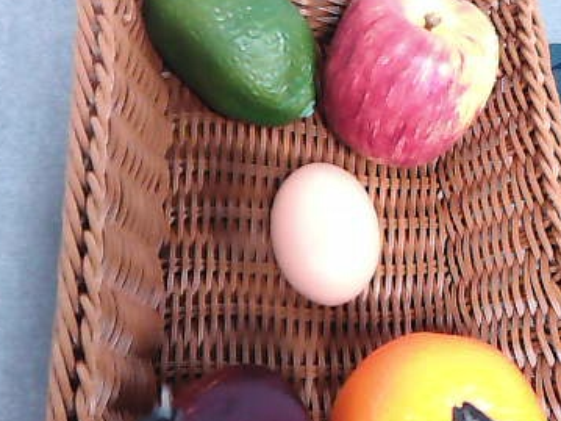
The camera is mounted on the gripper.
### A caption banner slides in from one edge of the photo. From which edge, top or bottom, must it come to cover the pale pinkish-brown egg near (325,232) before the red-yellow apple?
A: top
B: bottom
B

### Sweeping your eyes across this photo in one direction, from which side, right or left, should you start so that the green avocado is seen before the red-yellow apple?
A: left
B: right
A

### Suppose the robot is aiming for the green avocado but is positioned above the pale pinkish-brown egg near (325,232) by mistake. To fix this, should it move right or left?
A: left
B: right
A

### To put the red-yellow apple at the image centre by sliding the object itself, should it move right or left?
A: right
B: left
B

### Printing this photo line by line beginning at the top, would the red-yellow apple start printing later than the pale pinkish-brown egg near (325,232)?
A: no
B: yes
A

